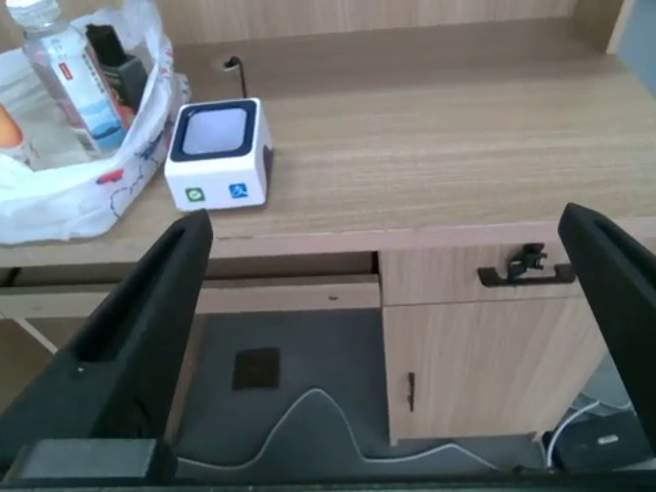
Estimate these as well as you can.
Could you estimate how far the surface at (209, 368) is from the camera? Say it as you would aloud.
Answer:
one hundred twelve centimetres
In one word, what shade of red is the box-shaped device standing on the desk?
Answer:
White
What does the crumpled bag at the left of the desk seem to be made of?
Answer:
Thin plastic
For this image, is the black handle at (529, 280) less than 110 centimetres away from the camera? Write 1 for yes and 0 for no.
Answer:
1
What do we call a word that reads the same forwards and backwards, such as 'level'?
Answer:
It is called a palindrome.
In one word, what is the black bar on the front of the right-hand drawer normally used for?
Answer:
Pulling
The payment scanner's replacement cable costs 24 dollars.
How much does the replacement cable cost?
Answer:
24 dollars
